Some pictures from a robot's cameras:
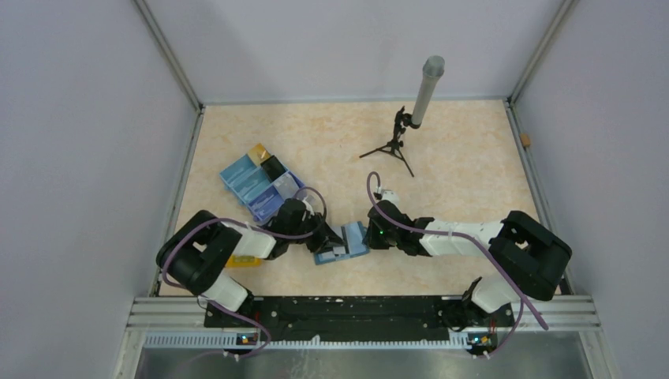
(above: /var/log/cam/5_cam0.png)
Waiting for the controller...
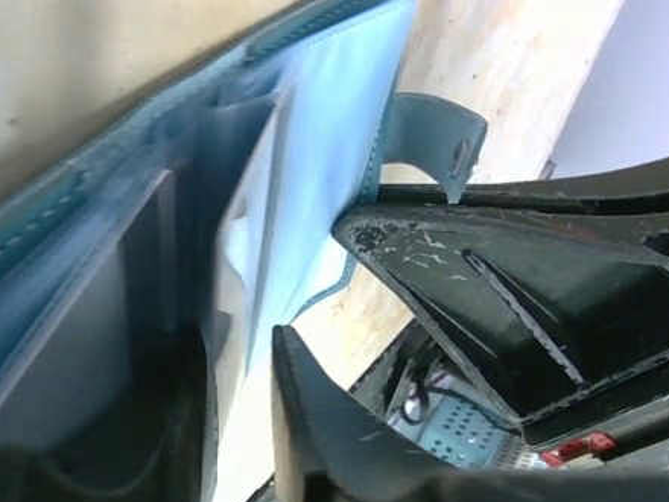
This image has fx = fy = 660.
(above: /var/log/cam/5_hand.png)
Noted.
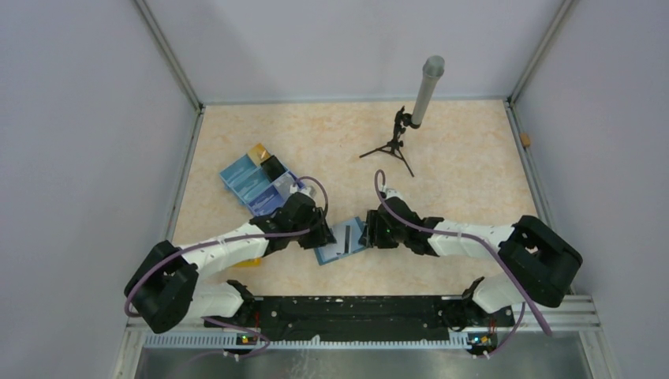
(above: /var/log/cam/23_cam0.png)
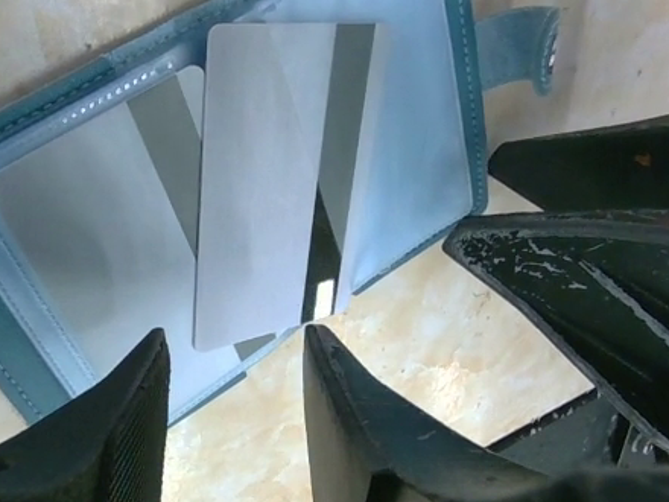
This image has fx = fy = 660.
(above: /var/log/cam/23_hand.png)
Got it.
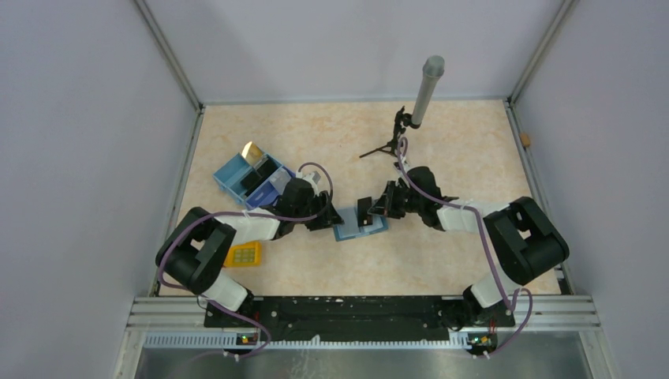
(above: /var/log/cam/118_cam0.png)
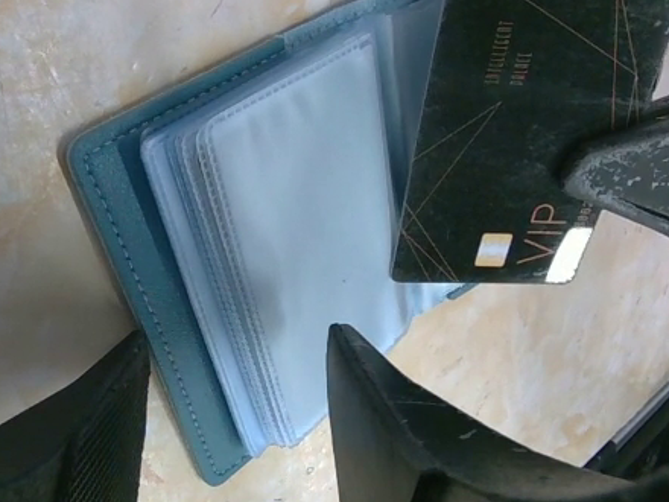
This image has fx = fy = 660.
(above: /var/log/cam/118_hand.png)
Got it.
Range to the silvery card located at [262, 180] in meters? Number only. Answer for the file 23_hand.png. 0.168
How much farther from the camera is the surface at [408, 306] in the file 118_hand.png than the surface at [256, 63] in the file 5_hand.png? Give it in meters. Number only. 0.083
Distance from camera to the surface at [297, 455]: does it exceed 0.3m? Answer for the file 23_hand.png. No.
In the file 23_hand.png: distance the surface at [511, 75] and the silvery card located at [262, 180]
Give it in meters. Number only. 0.105
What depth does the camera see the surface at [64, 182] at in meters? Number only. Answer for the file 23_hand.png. 0.138
